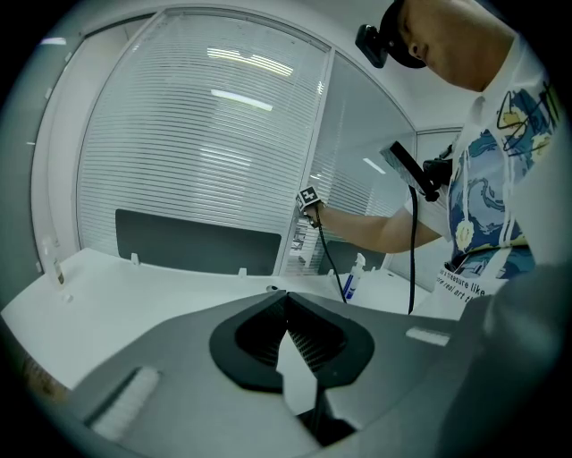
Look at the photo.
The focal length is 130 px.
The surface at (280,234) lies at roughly 26.1 inches from the camera.
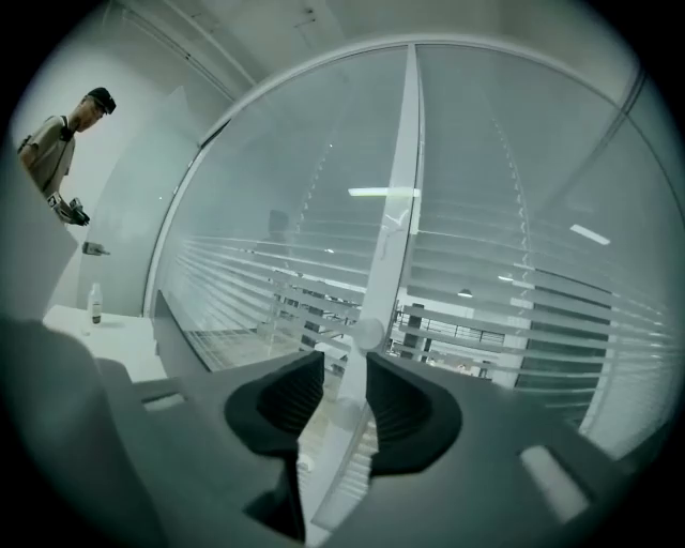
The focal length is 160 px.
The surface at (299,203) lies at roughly 10.8 inches from the camera.
